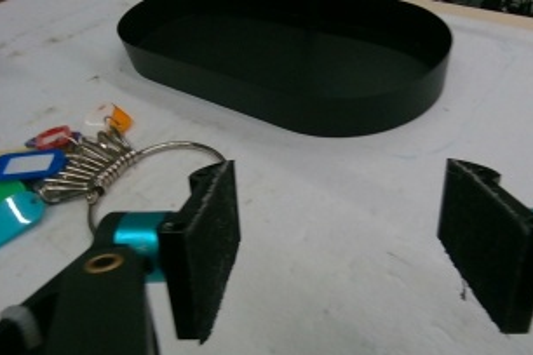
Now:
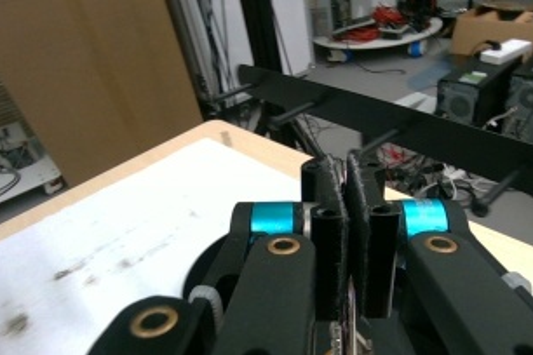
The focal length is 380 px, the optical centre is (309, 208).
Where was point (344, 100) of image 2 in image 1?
out of view
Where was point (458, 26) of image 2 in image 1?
out of view
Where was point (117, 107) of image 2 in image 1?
out of view
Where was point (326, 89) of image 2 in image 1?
out of view
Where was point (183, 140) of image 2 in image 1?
out of view
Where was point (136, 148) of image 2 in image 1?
hidden
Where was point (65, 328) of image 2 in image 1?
out of view
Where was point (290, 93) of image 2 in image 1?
out of view
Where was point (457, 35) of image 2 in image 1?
out of view
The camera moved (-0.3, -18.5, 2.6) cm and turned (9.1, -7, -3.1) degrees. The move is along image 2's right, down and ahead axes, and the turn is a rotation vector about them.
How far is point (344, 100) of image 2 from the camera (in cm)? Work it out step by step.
Match in image 1: out of view, so can't triangulate
Depth ≈ 24.0 cm
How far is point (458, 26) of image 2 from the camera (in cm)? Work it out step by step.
Match in image 1: out of view, so can't triangulate
Depth ≈ 226.6 cm
